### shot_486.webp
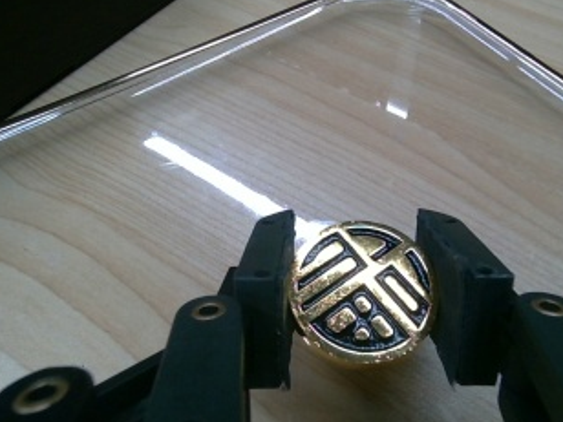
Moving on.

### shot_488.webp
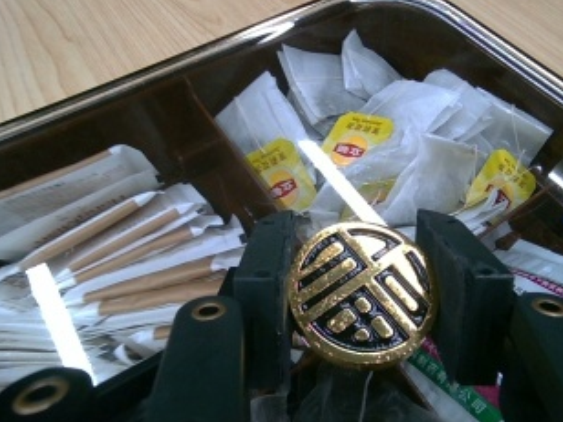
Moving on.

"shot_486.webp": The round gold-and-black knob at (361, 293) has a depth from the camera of 3.1 inches.
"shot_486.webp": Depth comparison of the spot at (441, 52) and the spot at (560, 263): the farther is the spot at (441, 52).
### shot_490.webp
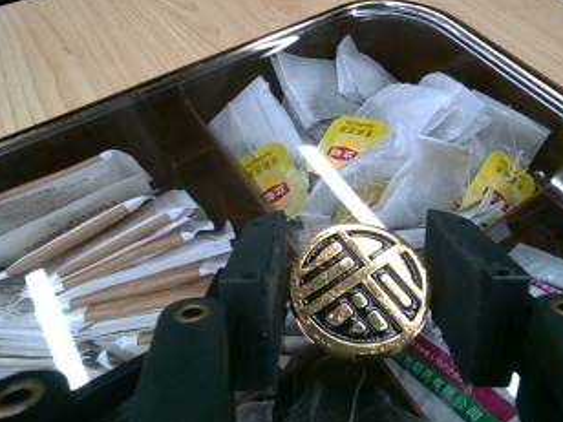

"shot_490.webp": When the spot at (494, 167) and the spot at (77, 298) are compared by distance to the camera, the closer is the spot at (77, 298).
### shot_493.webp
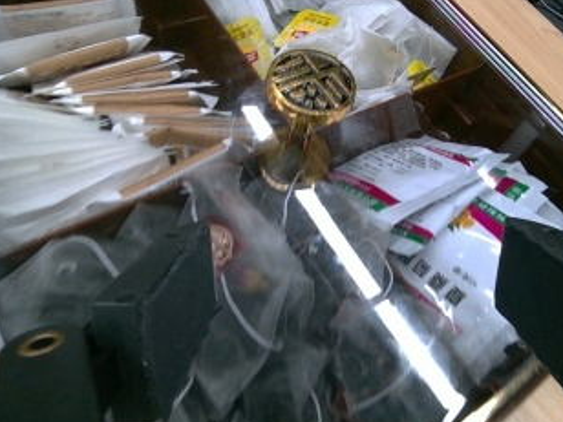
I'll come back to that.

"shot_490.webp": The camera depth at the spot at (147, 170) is 7.5 inches.
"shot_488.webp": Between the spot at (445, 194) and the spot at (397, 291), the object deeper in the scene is the spot at (445, 194).
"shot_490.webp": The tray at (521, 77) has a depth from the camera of 6.3 inches.
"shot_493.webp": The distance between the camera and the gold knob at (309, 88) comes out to 5.5 inches.
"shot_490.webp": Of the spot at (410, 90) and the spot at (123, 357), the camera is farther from the spot at (410, 90).
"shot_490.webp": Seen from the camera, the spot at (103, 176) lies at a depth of 6.4 inches.
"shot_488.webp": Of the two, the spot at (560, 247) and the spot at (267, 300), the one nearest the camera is the spot at (267, 300).
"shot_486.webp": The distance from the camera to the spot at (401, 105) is 6.2 inches.
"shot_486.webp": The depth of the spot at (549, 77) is 6.3 inches.
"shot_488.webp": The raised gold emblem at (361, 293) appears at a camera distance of 3.2 inches.
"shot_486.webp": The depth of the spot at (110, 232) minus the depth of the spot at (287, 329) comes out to 2.4 inches.
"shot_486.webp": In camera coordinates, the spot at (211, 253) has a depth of 5.1 inches.
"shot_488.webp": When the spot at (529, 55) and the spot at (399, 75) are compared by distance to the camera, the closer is the spot at (399, 75).
